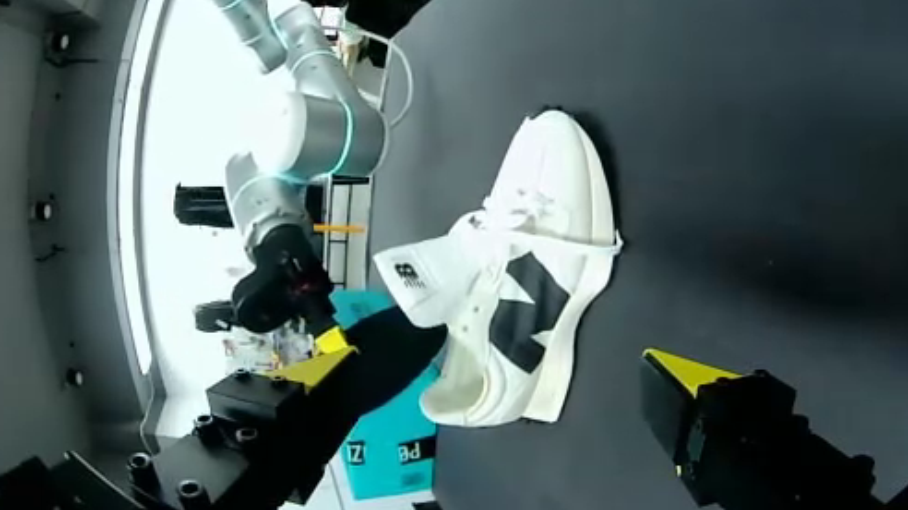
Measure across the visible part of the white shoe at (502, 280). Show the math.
True size ≈ 16.4 cm
Opposite edges: (405, 312), (621, 243)
Size in the image = sqrt((621 - 405)^2 + (312 - 243)^2) = 227 px
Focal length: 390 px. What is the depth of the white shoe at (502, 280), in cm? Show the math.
Distance from the camera = focal length * true size / size in the image = 390 * 16.4 / 227 = 28.2 cm
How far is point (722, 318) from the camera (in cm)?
20.9
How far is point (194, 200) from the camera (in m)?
1.846
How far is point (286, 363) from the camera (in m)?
3.096
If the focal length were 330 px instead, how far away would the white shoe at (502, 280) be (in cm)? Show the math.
Distance from the camera = focal length * true size / size in the image = 330 * 16.4 / 227 = 23.8 cm
